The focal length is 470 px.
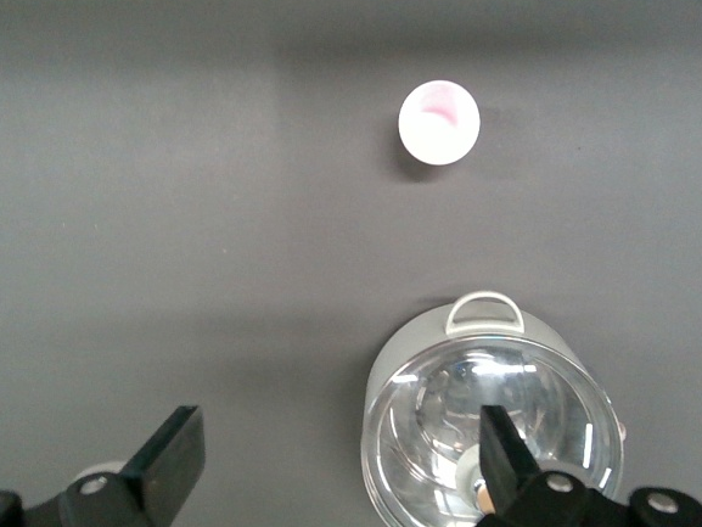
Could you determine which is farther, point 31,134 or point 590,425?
point 31,134

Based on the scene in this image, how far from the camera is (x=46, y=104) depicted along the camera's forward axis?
56.5 cm

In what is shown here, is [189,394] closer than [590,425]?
No

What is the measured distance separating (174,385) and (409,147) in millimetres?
417

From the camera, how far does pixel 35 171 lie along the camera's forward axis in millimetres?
580

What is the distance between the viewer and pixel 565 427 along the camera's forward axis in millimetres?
496

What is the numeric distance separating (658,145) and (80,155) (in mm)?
666

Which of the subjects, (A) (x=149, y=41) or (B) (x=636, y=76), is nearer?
(B) (x=636, y=76)

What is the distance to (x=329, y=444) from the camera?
597 mm

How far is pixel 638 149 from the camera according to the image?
1.651ft

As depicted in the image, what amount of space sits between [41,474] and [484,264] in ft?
2.122

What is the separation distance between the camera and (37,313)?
610mm

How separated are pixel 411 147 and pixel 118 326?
0.428 meters

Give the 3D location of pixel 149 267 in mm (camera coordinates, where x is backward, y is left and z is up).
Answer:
(-584, 248, -4)

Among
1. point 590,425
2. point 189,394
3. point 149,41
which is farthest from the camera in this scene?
point 189,394

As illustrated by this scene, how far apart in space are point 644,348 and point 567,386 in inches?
6.07

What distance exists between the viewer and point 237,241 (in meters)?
0.567

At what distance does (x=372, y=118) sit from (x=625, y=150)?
282mm

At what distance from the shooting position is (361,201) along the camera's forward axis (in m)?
0.544

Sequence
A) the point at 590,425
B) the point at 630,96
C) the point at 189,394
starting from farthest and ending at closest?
the point at 189,394 → the point at 630,96 → the point at 590,425

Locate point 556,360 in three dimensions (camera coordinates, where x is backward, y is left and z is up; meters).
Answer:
(-0.425, -0.188, -0.089)

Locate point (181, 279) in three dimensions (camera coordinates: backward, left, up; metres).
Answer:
(-0.582, 0.207, -0.019)

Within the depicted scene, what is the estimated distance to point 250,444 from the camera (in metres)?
0.608
